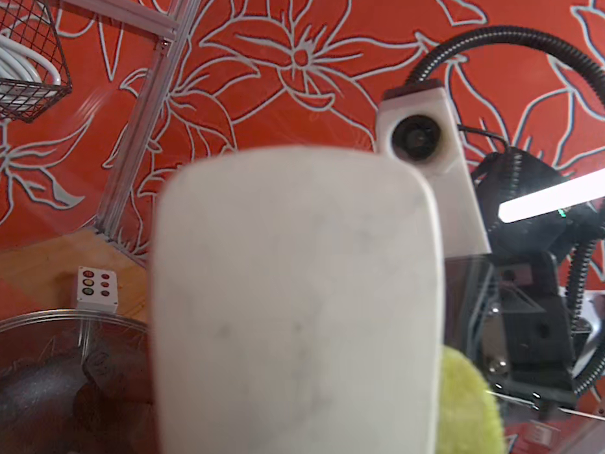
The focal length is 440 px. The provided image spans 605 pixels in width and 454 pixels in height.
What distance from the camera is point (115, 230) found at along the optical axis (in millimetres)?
927

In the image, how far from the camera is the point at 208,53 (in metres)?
0.805

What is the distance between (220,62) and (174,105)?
0.405 ft

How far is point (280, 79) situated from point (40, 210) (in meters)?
0.469

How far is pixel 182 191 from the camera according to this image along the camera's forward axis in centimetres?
6.1

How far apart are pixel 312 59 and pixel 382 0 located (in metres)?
0.142

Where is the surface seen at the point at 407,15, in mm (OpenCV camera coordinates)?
(170, -320, 698)

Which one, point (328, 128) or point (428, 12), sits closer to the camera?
point (428, 12)

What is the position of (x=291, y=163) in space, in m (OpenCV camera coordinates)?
(-0.002, -0.009, 0.064)

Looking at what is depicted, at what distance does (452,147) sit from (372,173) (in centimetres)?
15.9

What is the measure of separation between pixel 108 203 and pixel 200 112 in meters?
0.272

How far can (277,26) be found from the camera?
761 millimetres

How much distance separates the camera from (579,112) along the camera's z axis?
656 millimetres

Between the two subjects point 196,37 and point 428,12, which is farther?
point 196,37

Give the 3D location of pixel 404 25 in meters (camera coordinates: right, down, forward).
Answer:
(0.165, -0.306, 0.703)

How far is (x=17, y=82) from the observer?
0.397m

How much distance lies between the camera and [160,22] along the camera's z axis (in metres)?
0.755

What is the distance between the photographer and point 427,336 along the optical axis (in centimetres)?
6.6

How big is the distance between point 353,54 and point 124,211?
1.817 ft

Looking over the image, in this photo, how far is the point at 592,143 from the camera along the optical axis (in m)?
0.658
